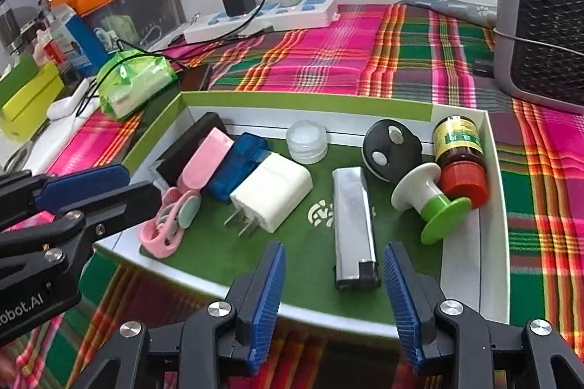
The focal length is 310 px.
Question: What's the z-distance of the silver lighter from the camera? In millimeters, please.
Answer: 162

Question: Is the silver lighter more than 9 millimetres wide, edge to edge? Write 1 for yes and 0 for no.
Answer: 1

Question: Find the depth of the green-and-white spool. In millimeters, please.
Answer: 152

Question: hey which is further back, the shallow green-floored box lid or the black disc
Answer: black disc

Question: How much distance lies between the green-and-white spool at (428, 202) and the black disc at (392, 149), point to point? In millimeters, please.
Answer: 47

